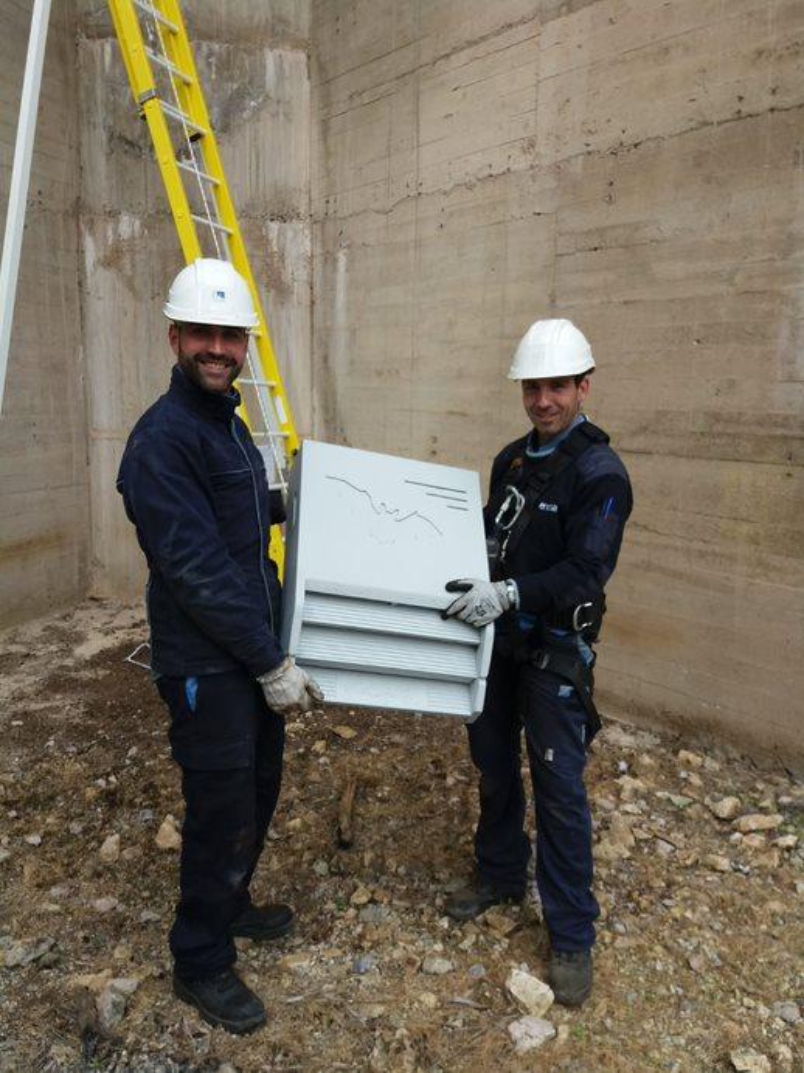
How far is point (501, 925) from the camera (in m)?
2.418
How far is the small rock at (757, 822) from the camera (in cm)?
300.6
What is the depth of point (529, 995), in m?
2.109
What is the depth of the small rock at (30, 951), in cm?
226.0
